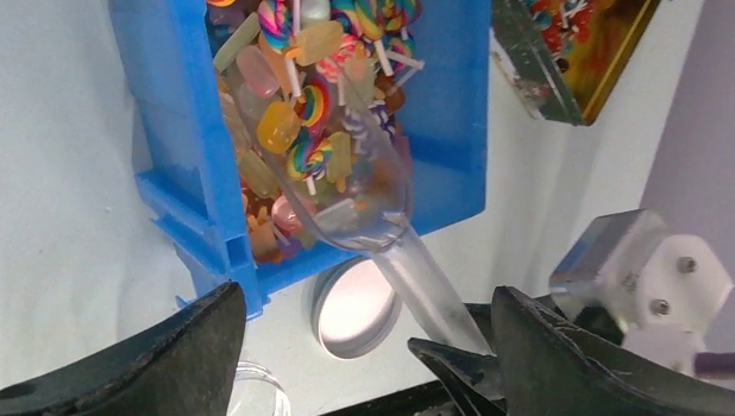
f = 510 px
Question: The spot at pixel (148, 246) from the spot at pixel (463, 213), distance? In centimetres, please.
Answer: I get 17.8 centimetres.

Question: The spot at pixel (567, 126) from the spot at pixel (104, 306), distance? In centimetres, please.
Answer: I get 45.8 centimetres.

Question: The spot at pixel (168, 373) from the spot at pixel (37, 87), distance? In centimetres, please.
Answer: I get 20.0 centimetres.

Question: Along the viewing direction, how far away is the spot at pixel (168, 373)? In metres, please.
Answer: 0.092 metres or so.

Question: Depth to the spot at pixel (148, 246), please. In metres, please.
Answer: 0.285 metres, roughly.

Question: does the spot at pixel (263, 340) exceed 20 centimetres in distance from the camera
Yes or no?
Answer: Yes.

